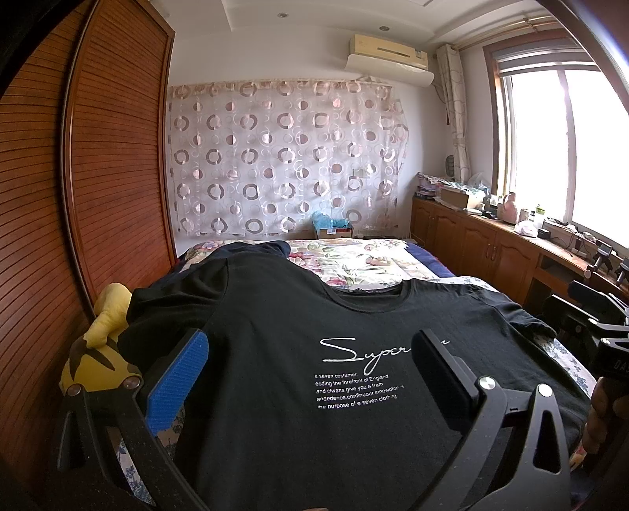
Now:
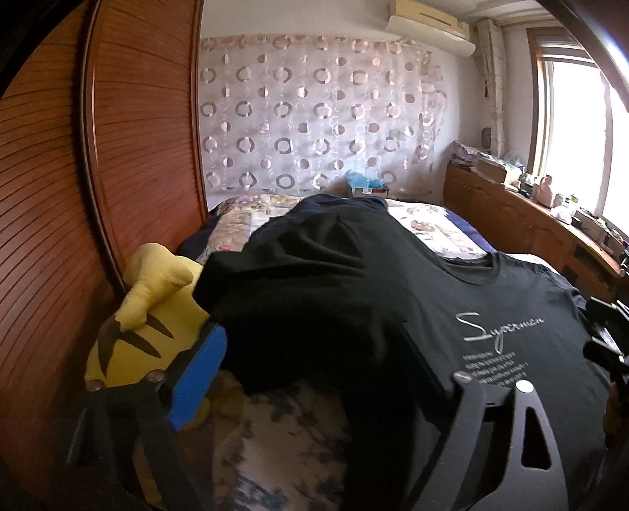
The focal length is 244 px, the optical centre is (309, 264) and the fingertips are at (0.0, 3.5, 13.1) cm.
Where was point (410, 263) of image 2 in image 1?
[276, 297]
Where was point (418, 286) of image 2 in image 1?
[272, 313]
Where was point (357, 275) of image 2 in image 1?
[210, 304]
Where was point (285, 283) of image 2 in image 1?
[167, 309]
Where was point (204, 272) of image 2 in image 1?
[130, 302]
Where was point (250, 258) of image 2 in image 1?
[158, 293]
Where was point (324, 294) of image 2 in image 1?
[181, 315]
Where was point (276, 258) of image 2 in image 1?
[170, 293]
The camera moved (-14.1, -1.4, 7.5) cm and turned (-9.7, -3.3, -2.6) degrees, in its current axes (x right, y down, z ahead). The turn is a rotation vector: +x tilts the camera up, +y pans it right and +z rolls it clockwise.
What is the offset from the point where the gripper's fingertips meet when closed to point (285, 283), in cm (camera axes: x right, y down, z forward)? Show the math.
Match in image 1: (167, 309)
Lens distortion: too large to triangulate
Estimated depth ≈ 20.0 cm
Right of the camera = (x − centre x) × depth ÷ focal length = (285 − 309) × 20.0 ÷ 244 = -2.0 cm
Down from the camera = (y − centre y) × depth ÷ focal length = (283 − 264) × 20.0 ÷ 244 = 1.6 cm
Offset = (right, down, depth) − fingertips = (-2.0, 1.6, 20.0) − (0.0, 3.5, 13.1) = (-2.0, -1.9, 6.9) cm
Between the fingers? no
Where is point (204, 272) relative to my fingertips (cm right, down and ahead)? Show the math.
Match in image 1: (130, 302)
Lens distortion: too large to triangulate
Estimated depth ≈ 23.1 cm
Right of the camera ≈ -10.6 cm
Down from the camera ≈ 0.9 cm
Offset = (right, down, depth) − fingertips = (-10.6, 0.9, 23.1) − (0.0, 3.5, 13.1) = (-10.6, -2.6, 10.0) cm
Between the fingers? no
